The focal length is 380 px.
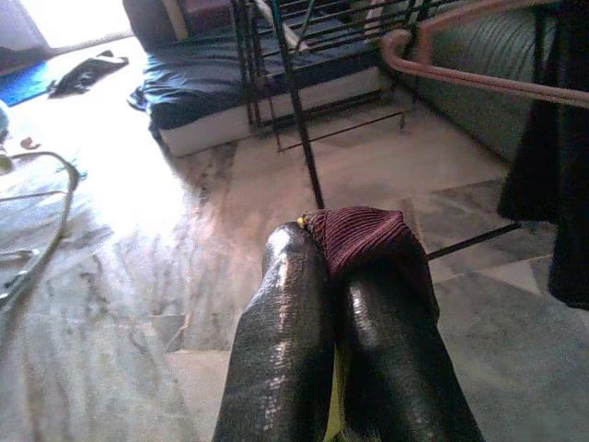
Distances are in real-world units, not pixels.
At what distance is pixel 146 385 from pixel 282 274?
2.769 feet

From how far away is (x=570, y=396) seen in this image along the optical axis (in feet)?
2.243

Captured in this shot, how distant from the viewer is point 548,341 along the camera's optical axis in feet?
2.477

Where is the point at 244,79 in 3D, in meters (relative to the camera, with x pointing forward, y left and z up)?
(1.114, 0.161, 0.423)

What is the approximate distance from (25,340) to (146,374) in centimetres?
33.3

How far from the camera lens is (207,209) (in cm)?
111.7

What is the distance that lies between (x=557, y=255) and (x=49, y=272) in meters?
1.143

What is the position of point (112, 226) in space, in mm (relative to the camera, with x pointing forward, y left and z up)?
(1105, 550, -14)

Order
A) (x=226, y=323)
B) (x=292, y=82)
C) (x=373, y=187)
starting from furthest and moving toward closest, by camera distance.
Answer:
(x=373, y=187) > (x=226, y=323) > (x=292, y=82)

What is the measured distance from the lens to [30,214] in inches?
46.17

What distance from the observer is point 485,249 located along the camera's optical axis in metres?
0.912

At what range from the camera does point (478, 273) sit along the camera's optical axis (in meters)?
0.873

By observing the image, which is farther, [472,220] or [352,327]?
[472,220]

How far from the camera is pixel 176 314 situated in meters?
0.883

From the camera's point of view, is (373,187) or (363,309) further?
(373,187)

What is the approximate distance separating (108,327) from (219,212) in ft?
1.369

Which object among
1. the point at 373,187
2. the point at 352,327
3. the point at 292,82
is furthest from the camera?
the point at 373,187

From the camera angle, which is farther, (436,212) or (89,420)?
(436,212)

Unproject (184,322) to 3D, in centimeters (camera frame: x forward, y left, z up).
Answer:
(86.6, 26.4, -23.5)

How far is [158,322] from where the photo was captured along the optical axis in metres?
0.873

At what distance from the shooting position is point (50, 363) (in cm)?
82.9

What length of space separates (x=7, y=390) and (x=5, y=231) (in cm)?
54.6

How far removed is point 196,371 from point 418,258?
0.817 m
